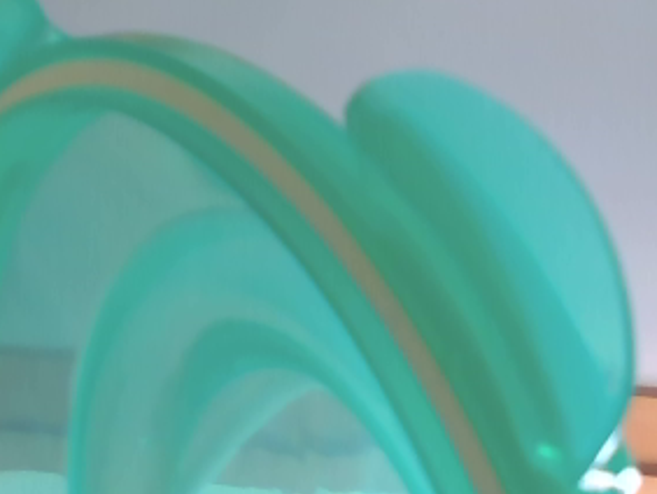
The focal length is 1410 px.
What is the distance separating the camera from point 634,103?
7.990ft

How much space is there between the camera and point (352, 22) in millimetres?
2427

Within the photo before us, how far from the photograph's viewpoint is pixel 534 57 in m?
2.415

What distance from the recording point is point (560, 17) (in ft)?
7.851

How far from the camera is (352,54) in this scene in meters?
2.439

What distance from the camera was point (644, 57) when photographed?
2408 millimetres

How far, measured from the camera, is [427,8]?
2.409 metres
